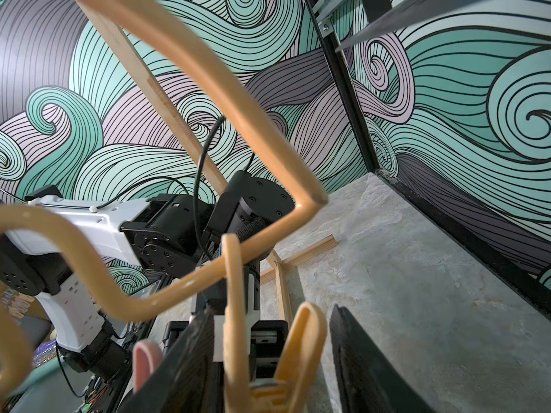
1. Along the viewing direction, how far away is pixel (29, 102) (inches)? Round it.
Approximately 23 inches.
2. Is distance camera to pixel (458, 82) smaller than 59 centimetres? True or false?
True.
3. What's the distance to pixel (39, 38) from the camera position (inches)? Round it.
Approximately 21 inches.
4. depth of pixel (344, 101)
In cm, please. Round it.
Approximately 62 centimetres.
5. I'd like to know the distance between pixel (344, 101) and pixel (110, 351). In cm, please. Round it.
Approximately 81 centimetres.
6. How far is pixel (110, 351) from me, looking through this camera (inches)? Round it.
Approximately 21 inches.
